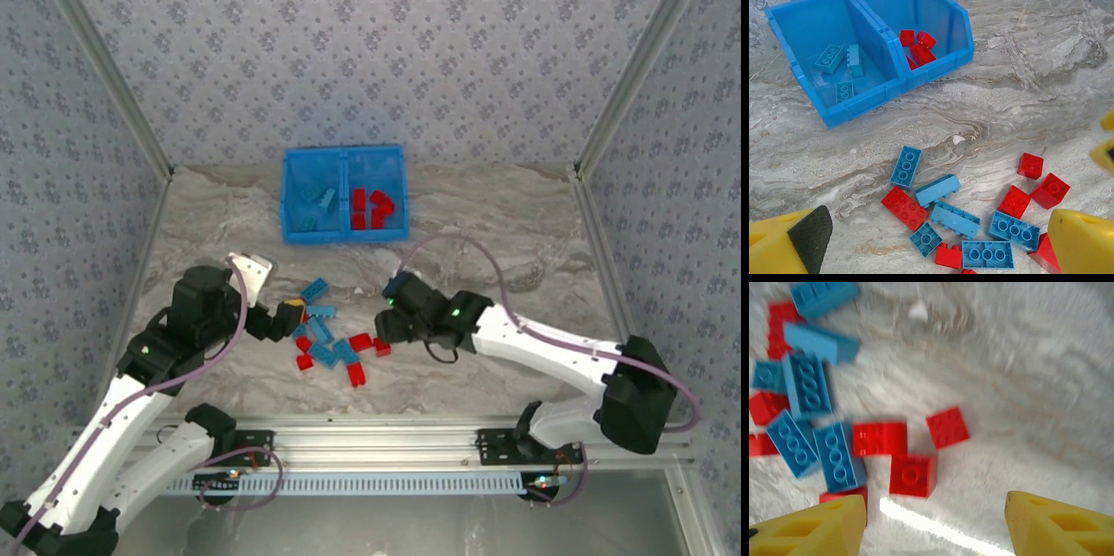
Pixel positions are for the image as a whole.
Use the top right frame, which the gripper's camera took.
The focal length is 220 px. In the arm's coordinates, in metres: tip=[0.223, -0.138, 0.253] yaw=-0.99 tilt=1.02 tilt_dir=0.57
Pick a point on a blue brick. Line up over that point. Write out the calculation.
Blue brick: at (955, 219)
Going straight down, the gripper lands at: (936, 261)
Error right in the image ≈ 0.025 m
Error up in the image ≈ 0.048 m
Image right, in the arm's axes = (cos(yaw), sin(yaw)) = (cos(-0.99), sin(-0.99)) = (0.549, -0.836)
Image up, in the arm's axes = (-sin(yaw), cos(yaw)) = (0.836, 0.549)
Move = error right × image right + error up × image up = 0.025 × (0.549, -0.836) + 0.048 × (0.836, 0.549) = (0.054, 0.005) m
Target = tip + move = (0.223, -0.138) + (0.054, 0.005) = (0.277, -0.133) m
Distance to move = √(0.054² + 0.005²) = 0.054 m
Lined up already (within 0.02 m)? 0.054 ≥ 0.02, so no
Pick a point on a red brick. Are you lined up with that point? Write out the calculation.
Red brick: at (903, 207)
Going straight down, the gripper lands at: (936, 261)
Error right in the image ≈ -0.046 m
Error up in the image ≈ 0.067 m
Image right, in the arm's axes = (cos(yaw), sin(yaw)) = (cos(-0.99), sin(-0.99)) = (0.549, -0.836)
Image up, in the arm's axes = (-sin(yaw), cos(yaw)) = (0.836, 0.549)
Move = error right × image right + error up × image up = -0.046 × (0.549, -0.836) + 0.067 × (0.836, 0.549) = (0.031, 0.075) m
Target = tip + move = (0.223, -0.138) + (0.031, 0.075) = (0.254, -0.063) m
Distance to move = √(0.031² + 0.075²) = 0.081 m
Lined up (within 0.02 m)? 0.081 ≥ 0.02, so no
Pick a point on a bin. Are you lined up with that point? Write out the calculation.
Bin: at (888, 51)
Going straight down, the gripper lands at: (936, 261)
Error right in the image ≈ -0.076 m
Error up in the image ≈ 0.292 m
Image right, in the arm's axes = (cos(yaw), sin(yaw)) = (cos(-0.99), sin(-0.99)) = (0.549, -0.836)
Image up, in the arm's axes = (-sin(yaw), cos(yaw)) = (0.836, 0.549)
Move = error right × image right + error up × image up = -0.076 × (0.549, -0.836) + 0.292 × (0.836, 0.549) = (0.202, 0.224) m
Target = tip + move = (0.223, -0.138) + (0.202, 0.224) = (0.425, 0.086) m
Distance to move = √(0.202² + 0.224²) = 0.302 m
Lined up (within 0.02 m)? 0.302 ≥ 0.02, so no
